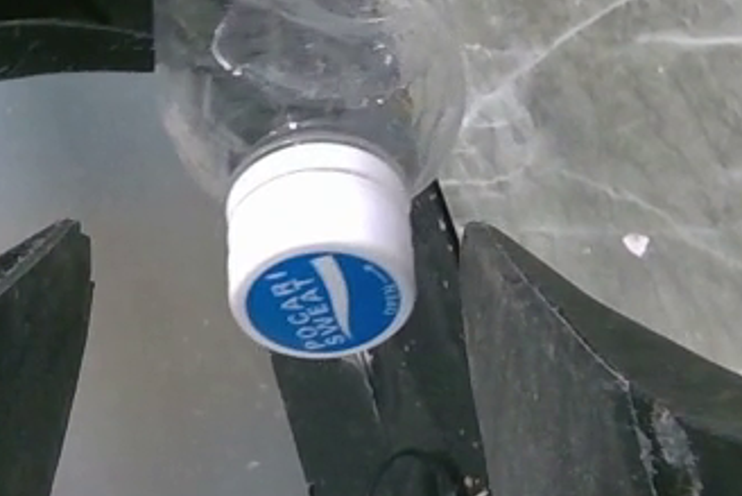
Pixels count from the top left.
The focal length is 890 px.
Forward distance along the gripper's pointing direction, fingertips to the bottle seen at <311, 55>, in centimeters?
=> 3.0 cm
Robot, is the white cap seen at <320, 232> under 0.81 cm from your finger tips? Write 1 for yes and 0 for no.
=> 0
